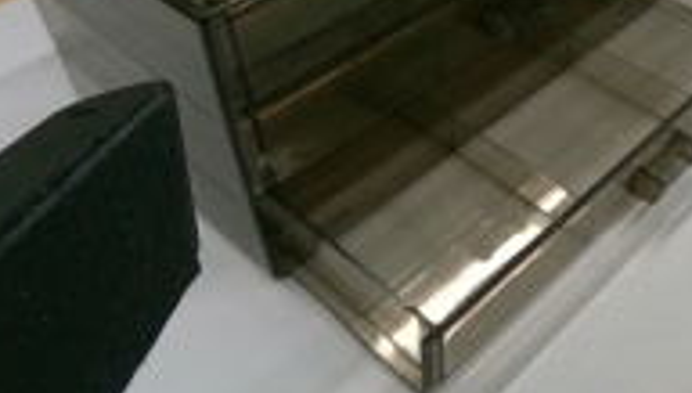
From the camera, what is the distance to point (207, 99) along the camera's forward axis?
0.729 ft

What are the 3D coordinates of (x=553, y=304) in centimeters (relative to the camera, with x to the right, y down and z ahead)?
(6.8, 3.5, 25.0)

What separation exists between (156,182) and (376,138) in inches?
7.13

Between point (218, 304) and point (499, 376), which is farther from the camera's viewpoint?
point (218, 304)

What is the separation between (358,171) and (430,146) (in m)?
0.035

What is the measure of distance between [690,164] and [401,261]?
0.109 meters

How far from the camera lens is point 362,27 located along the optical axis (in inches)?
9.24

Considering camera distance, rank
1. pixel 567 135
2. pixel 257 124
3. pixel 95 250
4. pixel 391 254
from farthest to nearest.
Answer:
pixel 567 135 > pixel 391 254 > pixel 257 124 > pixel 95 250

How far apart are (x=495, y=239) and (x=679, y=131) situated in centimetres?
7.8

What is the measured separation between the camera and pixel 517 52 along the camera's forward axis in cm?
29.6

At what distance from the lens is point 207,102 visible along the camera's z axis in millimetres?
223

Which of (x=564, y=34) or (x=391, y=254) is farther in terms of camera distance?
(x=564, y=34)

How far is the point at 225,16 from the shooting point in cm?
20.1

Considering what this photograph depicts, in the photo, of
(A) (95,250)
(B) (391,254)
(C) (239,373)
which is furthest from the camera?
(B) (391,254)

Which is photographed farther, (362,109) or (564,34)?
(564,34)

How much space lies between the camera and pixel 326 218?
27.1 cm

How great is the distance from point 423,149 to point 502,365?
0.288 ft

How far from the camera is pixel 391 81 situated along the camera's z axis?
25.7cm

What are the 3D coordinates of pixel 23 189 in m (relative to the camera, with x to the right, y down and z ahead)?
(-0.027, -0.001, 0.074)

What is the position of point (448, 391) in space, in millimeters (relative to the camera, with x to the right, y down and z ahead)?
(31, 58, 235)

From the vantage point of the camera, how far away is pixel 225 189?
10.02 inches

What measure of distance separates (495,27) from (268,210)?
104 millimetres

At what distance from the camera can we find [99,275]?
8.1 centimetres
